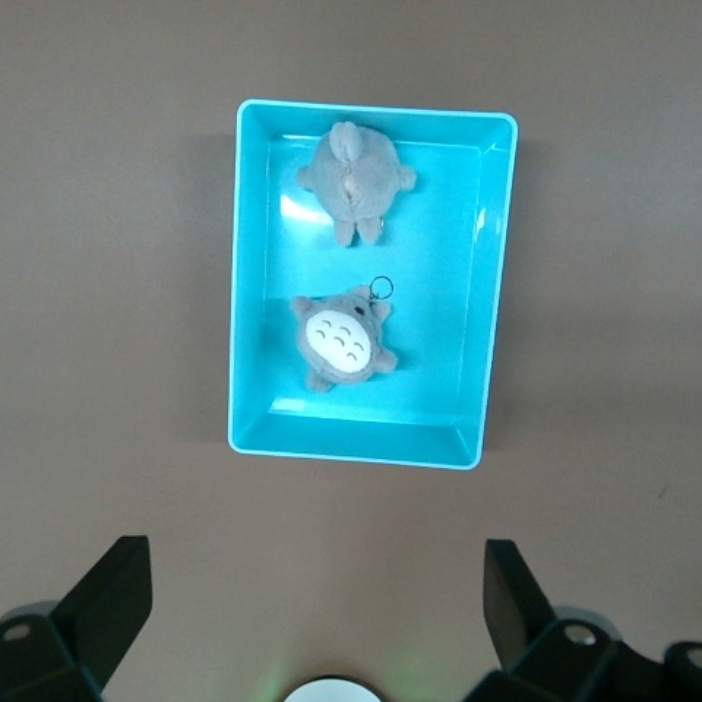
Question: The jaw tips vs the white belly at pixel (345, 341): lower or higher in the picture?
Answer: lower

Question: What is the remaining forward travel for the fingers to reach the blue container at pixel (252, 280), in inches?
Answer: 16.2 inches

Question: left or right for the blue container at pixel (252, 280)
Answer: left

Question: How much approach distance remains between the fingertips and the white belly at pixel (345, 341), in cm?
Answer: 39.0 centimetres

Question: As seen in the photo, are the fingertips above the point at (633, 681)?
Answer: yes

